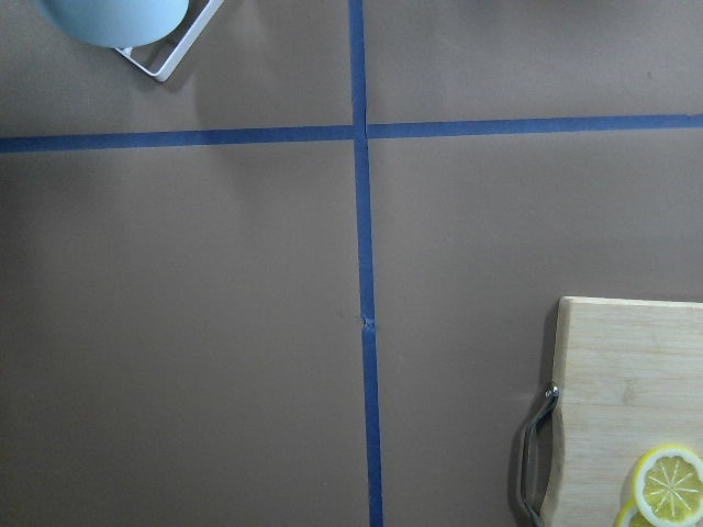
Input: What's the distance to the spot at pixel (369, 291) from the camera position? Measure in mm. A rough figure will do. Spell it out.
Output: Three hundred sixty-eight millimetres
Input: What's the z-distance of the spot at pixel (423, 500) from the camera? Measure in mm. A rough figure will do. Spell it out.
Output: Three hundred seventy-nine millimetres
Input: how far is it the spot at pixel (549, 394) to the spot at pixel (369, 291)
Measure in mm. A rough figure will do. Spell it out.
Output: One hundred forty-nine millimetres
Input: The spot at pixel (20, 302): less than 210 millimetres from camera? Write 1 for yes and 0 for no.
Output: 0
Input: Tell me how far into the scene the spot at pixel (408, 248) sits, measured from the camera. Measure in mm. A rough figure will do. Spell it out.
Output: Three hundred sixty-seven millimetres
Input: What's the z-distance of the spot at pixel (82, 159) from the camera? Measure in mm. A rough figure will do. Spell it out.
Output: Three hundred fifty-six millimetres
Input: How far away does the spot at pixel (549, 394) sit from the point where this was shot? Measure in mm. A rough figure will do. Spell it out.
Output: Three hundred sixty-seven millimetres
Input: how far away is the spot at pixel (81, 239) from the camera in this shot
Measure in mm. A rough figure will do. Spell it out.
Output: Three hundred sixty millimetres
